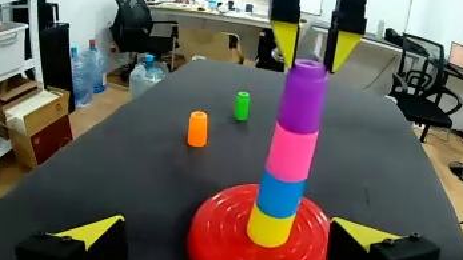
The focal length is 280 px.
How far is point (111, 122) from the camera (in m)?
0.517
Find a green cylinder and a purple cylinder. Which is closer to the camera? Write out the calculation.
Green cylinder: at (242, 102), depth ≈ 58.6 cm
Purple cylinder: at (304, 94), depth ≈ 21.6 cm
Depths: 21.6 < 58.6
Closer: purple cylinder
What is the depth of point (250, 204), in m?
0.340
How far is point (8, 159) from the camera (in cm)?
136.1
